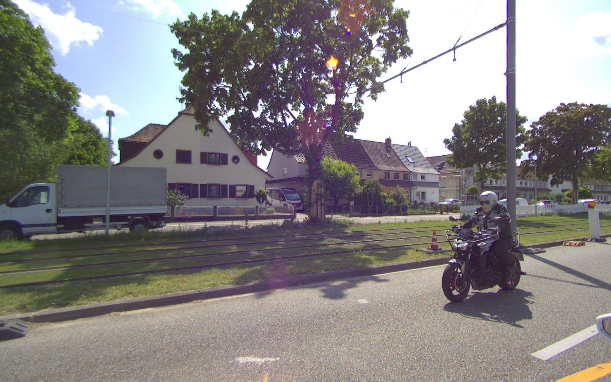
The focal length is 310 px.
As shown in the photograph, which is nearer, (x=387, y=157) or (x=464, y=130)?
(x=464, y=130)

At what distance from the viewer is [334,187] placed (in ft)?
111

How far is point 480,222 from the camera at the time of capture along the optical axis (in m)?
5.53

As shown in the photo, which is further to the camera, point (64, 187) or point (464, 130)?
point (464, 130)

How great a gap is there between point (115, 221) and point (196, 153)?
51.8ft

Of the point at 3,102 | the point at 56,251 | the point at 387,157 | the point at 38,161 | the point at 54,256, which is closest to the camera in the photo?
the point at 54,256

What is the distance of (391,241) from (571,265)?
503 centimetres

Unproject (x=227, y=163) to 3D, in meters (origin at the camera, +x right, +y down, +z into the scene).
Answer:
(-7.44, -2.68, 29.05)

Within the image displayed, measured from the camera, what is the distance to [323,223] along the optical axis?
16162 mm

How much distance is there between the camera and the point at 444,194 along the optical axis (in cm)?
5551

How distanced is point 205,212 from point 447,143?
21487 mm

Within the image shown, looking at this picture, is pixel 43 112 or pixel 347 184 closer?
pixel 43 112

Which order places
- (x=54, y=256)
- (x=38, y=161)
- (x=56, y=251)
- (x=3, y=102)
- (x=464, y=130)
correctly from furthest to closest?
(x=464, y=130) > (x=38, y=161) > (x=3, y=102) > (x=56, y=251) > (x=54, y=256)

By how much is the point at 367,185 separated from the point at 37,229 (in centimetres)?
2806

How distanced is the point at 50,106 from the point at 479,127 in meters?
27.7

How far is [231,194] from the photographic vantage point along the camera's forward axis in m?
29.1

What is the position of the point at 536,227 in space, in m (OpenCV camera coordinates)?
(11.93, 1.70, 16.33)

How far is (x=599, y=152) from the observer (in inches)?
1724

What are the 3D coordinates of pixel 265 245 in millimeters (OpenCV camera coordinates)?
(-1335, 1595, 9900)

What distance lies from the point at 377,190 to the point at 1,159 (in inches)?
1109

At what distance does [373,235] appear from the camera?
12718mm

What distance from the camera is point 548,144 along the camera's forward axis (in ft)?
113

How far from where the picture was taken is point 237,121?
17.7 meters
